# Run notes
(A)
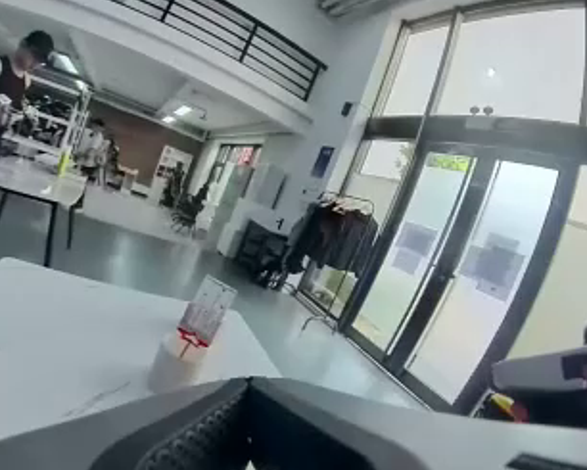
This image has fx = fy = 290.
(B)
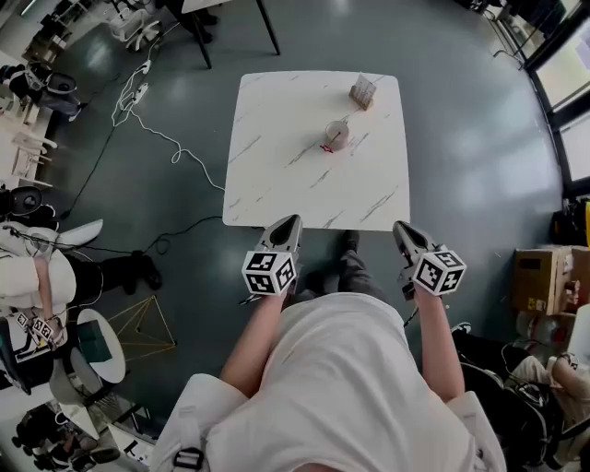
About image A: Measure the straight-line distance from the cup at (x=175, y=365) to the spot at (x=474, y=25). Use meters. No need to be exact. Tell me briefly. approx 4.6 m
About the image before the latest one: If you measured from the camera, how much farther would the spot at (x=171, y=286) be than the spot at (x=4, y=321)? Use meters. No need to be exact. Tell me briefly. Around 2.3 m deeper.
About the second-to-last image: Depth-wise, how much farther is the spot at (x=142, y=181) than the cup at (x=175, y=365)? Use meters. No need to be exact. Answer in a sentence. That's about 4.8 m.
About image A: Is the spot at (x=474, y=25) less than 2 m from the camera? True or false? false
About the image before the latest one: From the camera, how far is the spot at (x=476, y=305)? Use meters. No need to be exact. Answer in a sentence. That's 2.4 m.
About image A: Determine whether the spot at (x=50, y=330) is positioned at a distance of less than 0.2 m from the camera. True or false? false
